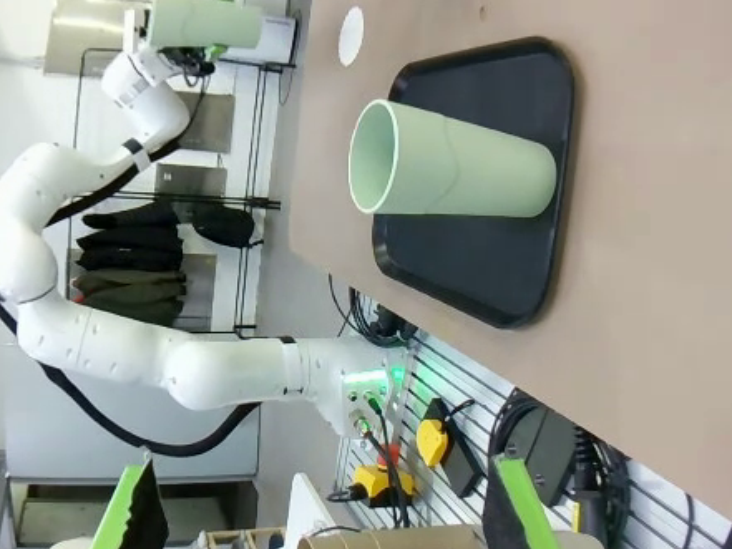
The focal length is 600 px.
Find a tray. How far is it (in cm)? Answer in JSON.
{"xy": [488, 267], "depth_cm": 56.3}
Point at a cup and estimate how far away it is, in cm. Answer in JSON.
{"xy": [417, 163], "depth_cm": 41.5}
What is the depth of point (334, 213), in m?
0.955
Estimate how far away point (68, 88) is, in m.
3.948
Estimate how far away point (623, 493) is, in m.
0.541
